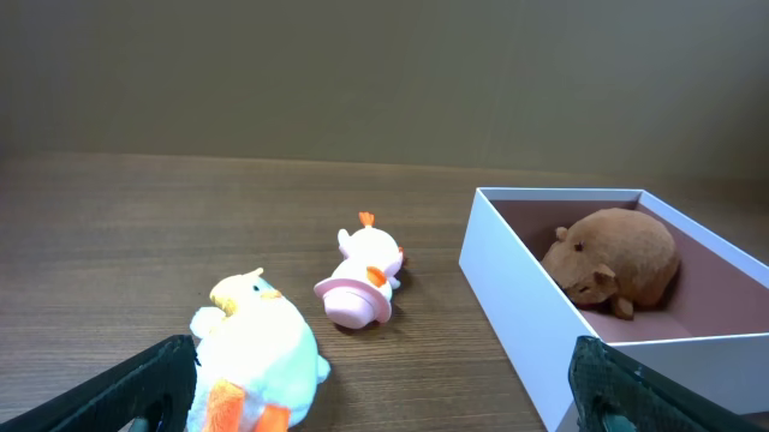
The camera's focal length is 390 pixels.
Distance-wise, which is closer to the fingertips: the white duck at pixel (258, 348) or the plush? -> white duck
Does the small duck at pixel (361, 280) appear on the right-hand side relative to the gripper? True or false? -> false
If the end effector travels 30cm straight along where it's pointed, does it stop short of the small duck at pixel (361, 280)? True or false? -> false
